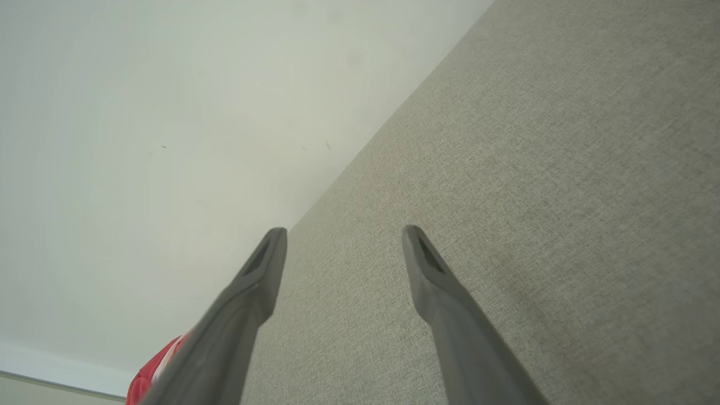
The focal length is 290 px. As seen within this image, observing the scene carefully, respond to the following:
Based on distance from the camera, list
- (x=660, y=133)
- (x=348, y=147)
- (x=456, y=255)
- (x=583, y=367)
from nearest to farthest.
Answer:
(x=583, y=367), (x=660, y=133), (x=456, y=255), (x=348, y=147)

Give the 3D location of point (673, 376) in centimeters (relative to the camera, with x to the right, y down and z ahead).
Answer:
(11.1, 6.1, 9.0)

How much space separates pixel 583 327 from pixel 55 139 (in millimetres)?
793

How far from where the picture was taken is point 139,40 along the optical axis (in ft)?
1.476

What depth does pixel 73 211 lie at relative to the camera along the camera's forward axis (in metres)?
0.598

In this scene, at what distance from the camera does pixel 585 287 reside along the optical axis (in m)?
0.124

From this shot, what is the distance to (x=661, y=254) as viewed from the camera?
11.0 cm

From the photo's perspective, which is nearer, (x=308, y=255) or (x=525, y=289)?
(x=525, y=289)

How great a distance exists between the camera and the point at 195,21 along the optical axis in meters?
0.446

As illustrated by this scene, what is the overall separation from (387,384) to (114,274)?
0.840 meters

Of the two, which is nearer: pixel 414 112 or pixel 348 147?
pixel 414 112

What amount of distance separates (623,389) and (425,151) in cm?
21.1

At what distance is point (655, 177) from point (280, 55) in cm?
49.7

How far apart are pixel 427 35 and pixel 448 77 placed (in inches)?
8.48

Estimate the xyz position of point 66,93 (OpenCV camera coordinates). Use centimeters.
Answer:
(-50.0, -18.8, 47.8)

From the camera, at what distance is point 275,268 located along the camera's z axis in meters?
0.094

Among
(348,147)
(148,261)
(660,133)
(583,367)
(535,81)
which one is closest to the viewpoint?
(583,367)

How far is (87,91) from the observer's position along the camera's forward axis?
1.574ft

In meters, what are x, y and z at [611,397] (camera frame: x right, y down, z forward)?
(0.097, 0.074, 0.099)

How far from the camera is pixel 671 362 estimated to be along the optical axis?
92mm

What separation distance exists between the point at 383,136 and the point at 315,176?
25.8cm

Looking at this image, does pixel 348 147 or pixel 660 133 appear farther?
pixel 348 147

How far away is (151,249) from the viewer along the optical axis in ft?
2.197
